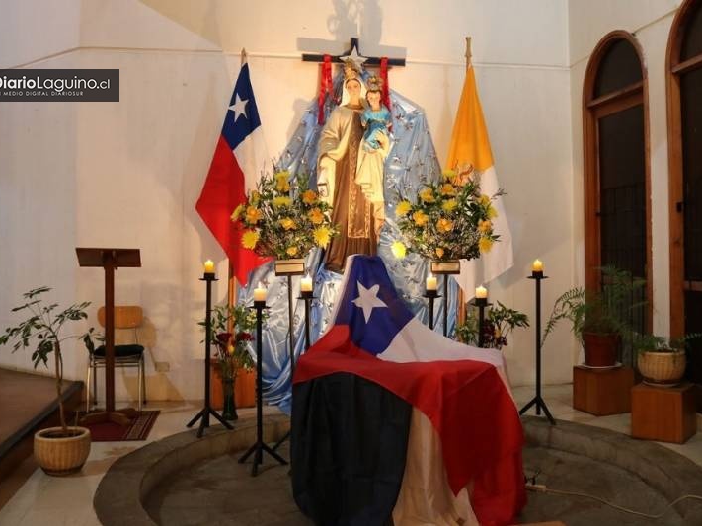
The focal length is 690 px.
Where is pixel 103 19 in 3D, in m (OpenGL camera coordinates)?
(-2.10, 2.07, -5.85)

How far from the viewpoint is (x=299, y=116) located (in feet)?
19.9

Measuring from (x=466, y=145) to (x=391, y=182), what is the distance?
0.73 meters

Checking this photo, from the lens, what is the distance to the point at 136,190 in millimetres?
5872

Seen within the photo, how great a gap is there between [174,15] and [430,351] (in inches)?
150

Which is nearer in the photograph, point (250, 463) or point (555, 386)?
point (250, 463)

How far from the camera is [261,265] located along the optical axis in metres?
5.88

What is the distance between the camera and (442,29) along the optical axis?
626 cm

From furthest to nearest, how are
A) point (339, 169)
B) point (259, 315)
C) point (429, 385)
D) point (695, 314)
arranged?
point (339, 169)
point (695, 314)
point (259, 315)
point (429, 385)

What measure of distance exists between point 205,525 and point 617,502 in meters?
2.22

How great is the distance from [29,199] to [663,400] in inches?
213

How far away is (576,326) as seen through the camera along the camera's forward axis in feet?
18.0

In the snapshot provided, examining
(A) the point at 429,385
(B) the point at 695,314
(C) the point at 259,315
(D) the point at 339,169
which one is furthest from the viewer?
(D) the point at 339,169

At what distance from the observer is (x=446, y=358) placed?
12.8 ft

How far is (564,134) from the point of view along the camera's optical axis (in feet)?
21.1

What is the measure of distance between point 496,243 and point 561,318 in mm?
1015

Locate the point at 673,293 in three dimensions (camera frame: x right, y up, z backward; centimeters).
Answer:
(238, -23, -501)

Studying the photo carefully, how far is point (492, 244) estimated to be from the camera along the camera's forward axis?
5.39 metres

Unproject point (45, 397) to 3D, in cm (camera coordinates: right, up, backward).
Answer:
(-228, -101, -517)

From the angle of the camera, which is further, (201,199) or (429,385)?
(201,199)

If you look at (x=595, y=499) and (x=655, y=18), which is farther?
(x=655, y=18)

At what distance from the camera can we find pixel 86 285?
5839 millimetres

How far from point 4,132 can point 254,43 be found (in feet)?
8.27
